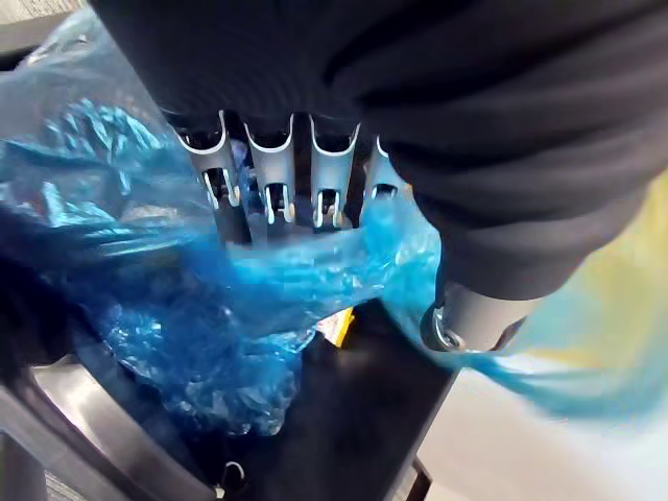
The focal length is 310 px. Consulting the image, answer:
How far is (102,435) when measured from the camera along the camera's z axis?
0.14 meters

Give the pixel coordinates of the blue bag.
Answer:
(158, 303)

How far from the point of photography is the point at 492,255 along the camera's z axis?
0.08 metres

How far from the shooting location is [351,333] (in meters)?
0.46

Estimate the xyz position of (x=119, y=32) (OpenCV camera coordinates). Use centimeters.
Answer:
(-4.6, -4.7, 6.5)

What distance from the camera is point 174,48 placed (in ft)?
0.22

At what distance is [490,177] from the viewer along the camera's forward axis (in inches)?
2.51

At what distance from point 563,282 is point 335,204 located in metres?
0.09

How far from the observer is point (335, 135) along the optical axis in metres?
0.10

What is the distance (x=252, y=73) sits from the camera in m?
0.07

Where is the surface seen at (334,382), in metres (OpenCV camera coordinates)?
(-0.010, 0.153, 0.395)

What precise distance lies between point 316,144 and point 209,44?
48mm

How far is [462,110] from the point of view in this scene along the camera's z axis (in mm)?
53

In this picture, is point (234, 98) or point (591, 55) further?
point (234, 98)

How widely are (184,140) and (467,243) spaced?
96 millimetres

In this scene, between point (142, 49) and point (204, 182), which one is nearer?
point (142, 49)

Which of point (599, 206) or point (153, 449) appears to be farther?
point (153, 449)

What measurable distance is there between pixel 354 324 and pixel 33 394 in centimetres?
37.1
